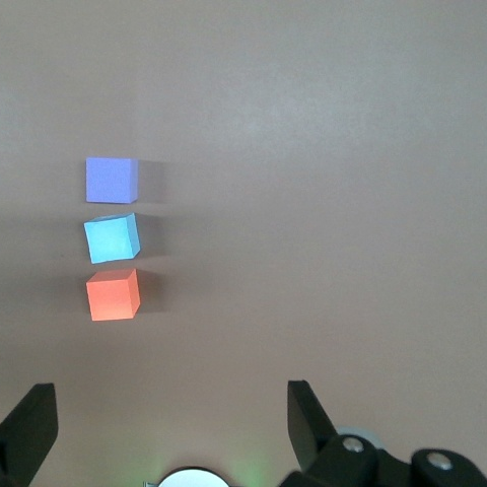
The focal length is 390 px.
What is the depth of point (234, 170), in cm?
58.6
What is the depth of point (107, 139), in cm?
58.3
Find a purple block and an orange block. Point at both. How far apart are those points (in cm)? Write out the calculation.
Purple block: at (112, 180), depth: about 53.8 cm
Orange block: at (113, 294), depth: about 57.5 cm
Offset in the image plane: about 16.2 cm
Depth offset = 57.5 - 53.8 = 3.7 cm
Distance = sqrt(offset in the image plane^2 + depth offset^2) = sqrt(16.2^2 + 3.7^2) = 16.6 cm
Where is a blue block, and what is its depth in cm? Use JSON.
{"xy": [112, 237], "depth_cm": 55.1}
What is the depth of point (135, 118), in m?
0.57
